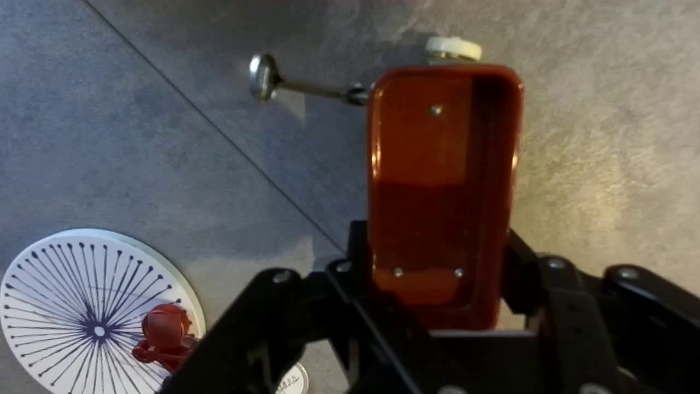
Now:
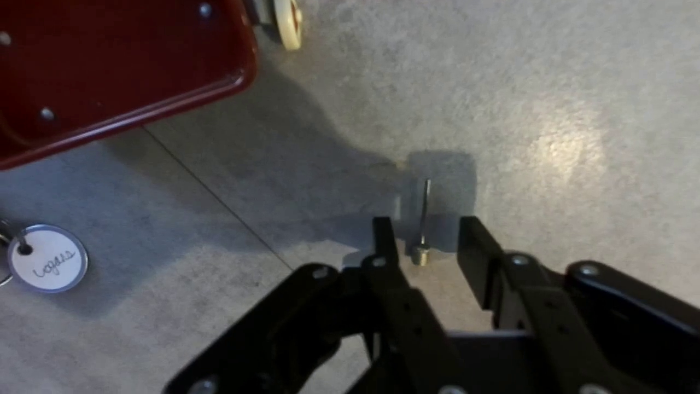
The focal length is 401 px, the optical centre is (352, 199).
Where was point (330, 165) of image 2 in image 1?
hidden
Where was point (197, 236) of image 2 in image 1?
hidden
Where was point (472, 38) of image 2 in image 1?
[659, 202]
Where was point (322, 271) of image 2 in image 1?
on the gripper
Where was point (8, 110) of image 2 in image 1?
hidden
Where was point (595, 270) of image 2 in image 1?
on the gripper
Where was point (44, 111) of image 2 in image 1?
hidden
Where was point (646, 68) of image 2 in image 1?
out of view
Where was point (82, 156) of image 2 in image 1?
hidden
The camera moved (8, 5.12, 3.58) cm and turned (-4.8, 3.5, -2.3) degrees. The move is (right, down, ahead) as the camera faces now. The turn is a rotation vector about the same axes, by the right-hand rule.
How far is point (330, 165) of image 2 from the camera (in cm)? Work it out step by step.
In image 1: hidden, so can't triangulate
Estimated depth ~ 16.7 cm
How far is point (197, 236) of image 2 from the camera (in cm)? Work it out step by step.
In image 1: hidden, so can't triangulate
Estimated depth ~ 18.0 cm
